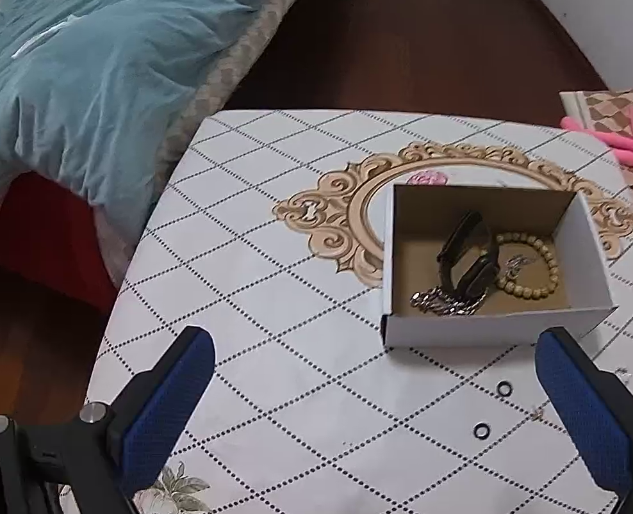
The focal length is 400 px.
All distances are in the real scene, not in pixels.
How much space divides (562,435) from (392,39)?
5.190ft

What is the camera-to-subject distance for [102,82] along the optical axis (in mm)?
375

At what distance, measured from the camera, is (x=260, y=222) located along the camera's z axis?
15.89 inches

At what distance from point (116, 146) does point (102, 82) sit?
8.5 cm

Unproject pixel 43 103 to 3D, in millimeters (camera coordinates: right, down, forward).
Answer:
(-321, -160, 345)

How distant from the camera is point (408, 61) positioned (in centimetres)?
131.8

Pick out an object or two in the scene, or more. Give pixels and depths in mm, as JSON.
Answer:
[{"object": "box", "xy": [497, 329], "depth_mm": 269}]

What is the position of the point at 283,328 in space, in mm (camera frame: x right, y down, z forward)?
(-29, 62, 338)

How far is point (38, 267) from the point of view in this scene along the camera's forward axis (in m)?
0.63

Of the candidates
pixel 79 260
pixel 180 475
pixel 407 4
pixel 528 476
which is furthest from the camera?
pixel 407 4

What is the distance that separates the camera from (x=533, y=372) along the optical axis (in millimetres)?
284

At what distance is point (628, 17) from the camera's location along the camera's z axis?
0.80 metres

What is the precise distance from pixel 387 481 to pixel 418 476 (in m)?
0.02

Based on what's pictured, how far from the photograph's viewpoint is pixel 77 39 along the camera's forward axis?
1.243ft

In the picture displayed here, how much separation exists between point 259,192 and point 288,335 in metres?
0.17

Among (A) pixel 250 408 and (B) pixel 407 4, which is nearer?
(A) pixel 250 408

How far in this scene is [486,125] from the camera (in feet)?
1.47

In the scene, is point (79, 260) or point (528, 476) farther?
point (79, 260)
